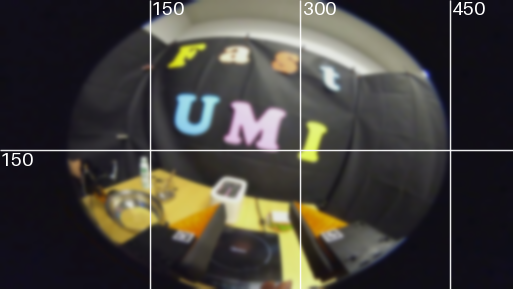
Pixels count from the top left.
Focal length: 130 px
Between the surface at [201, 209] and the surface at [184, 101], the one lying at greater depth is the surface at [184, 101].
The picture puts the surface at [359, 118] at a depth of 875 mm.
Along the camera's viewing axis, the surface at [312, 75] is 873 mm out.
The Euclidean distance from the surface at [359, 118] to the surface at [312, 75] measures 612 mm.
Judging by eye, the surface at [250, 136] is 856 mm from the camera.
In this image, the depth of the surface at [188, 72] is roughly 752 mm.
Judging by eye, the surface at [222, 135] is 847 mm from the camera.
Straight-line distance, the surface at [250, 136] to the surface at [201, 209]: 587 mm.
